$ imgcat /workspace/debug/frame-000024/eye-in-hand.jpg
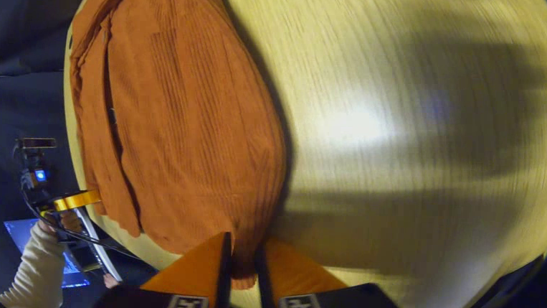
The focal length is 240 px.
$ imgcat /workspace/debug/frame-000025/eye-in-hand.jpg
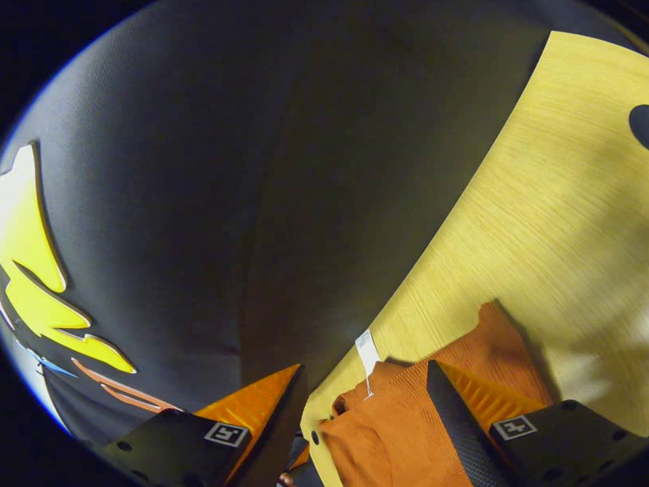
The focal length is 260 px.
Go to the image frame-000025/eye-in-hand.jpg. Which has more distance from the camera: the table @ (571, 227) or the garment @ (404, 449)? It would be the garment.
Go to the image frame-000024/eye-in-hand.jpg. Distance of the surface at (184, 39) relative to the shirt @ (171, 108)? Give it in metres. approx 0.061 metres
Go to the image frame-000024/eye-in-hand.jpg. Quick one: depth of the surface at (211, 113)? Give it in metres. Somewhere near 0.139 metres.
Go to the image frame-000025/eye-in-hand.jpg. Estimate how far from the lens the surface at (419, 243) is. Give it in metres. Somewhere near 0.281 metres.
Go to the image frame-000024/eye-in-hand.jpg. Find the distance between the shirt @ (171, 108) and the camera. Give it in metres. The camera is 0.157 metres from the shirt @ (171, 108).
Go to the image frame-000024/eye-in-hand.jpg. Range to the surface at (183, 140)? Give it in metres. I'd estimate 0.159 metres.
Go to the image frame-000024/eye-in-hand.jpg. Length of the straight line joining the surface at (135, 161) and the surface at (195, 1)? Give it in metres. Estimated: 0.185 metres.
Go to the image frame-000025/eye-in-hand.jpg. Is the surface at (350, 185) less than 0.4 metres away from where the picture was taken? yes
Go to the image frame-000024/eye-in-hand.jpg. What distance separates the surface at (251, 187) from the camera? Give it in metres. It's about 0.131 metres away.
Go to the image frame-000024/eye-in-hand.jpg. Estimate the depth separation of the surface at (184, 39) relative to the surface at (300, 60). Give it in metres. The gap is 0.031 metres.
